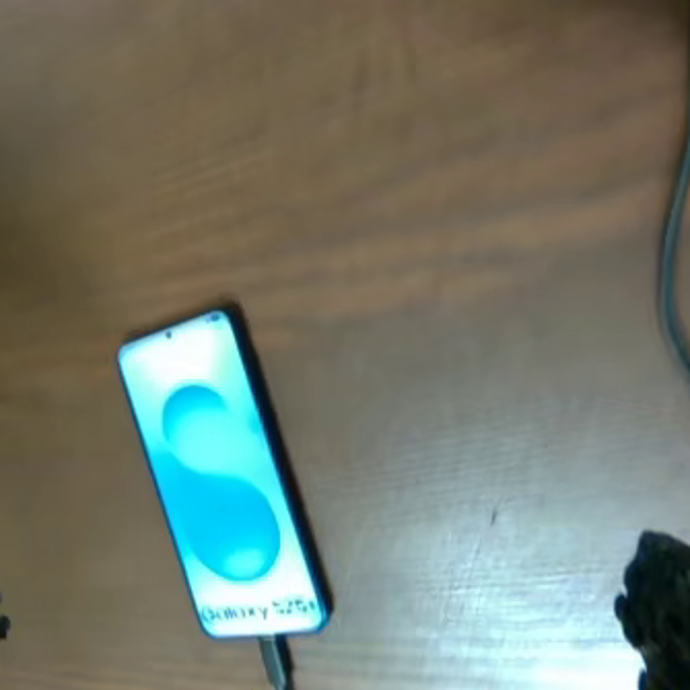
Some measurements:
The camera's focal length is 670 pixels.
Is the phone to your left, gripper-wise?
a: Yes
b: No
a: Yes
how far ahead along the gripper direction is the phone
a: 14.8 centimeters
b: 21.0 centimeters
b: 21.0 centimeters
